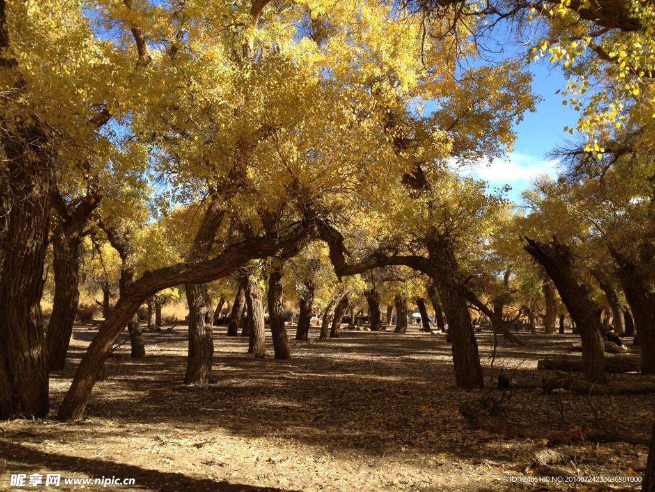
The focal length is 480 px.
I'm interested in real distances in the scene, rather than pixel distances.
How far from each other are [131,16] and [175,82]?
62.2 inches

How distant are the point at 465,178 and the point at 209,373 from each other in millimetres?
6679

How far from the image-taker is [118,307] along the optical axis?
21.5 feet

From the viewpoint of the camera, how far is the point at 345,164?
24.9 feet

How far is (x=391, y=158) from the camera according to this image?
24.1 ft

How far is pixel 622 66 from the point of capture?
3.52 meters

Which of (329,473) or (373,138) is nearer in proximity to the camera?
(329,473)

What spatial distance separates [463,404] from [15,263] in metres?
6.68

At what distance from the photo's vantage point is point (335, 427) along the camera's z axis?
6.80m

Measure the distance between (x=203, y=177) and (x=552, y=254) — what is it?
21.7ft

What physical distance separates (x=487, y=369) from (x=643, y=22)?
9417 millimetres

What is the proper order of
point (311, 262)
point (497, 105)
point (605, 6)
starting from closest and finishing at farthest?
point (605, 6) < point (497, 105) < point (311, 262)

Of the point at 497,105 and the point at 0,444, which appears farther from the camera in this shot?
the point at 497,105

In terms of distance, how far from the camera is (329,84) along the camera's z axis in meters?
8.63

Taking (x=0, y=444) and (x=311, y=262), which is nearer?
(x=0, y=444)

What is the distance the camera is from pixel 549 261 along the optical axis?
914 cm

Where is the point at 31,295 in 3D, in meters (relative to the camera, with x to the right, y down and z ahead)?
(-3.93, 0.66, 6.41)

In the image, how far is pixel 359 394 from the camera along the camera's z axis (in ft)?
30.6

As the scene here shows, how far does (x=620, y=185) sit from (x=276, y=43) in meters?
8.87

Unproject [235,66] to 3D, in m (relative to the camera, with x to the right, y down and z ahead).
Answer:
(-1.59, -3.08, 8.34)

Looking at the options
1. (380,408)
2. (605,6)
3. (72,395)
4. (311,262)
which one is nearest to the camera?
(605,6)

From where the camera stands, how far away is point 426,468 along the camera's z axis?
4914 millimetres

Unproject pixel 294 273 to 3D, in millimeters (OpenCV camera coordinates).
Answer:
(-1133, 935, 16656)
